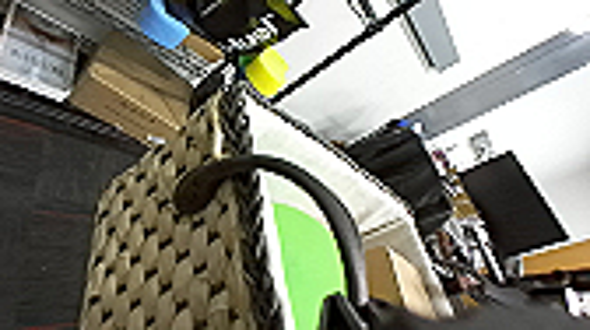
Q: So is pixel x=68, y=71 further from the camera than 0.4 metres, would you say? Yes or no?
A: yes
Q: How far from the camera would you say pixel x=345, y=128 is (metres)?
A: 2.063 metres
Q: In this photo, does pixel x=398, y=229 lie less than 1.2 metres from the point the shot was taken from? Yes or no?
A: yes
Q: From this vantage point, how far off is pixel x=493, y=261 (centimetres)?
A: 241.3 centimetres
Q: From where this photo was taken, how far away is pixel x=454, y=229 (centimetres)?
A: 192.3 centimetres
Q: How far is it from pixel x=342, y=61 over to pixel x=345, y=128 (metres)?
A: 0.606 metres
